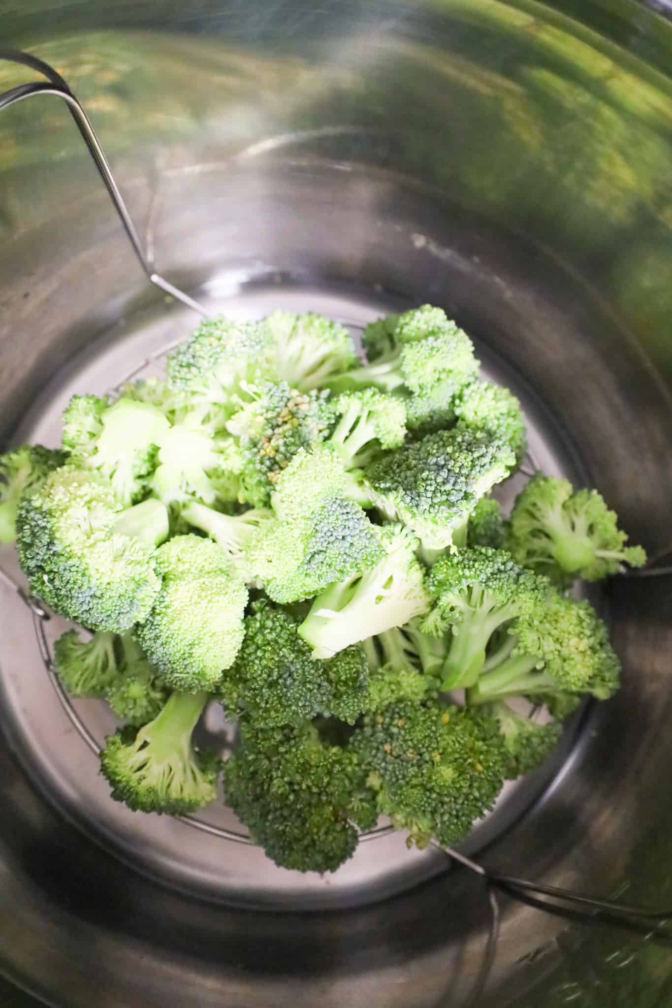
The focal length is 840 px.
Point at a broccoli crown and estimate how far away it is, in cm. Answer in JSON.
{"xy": [84, 552], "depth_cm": 25.4}
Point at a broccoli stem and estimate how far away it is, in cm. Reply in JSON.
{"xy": [176, 722], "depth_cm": 28.6}
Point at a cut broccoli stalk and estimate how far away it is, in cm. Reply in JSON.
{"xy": [369, 599], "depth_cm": 26.9}
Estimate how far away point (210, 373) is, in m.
0.278
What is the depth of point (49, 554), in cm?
25.5
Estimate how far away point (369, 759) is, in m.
0.284
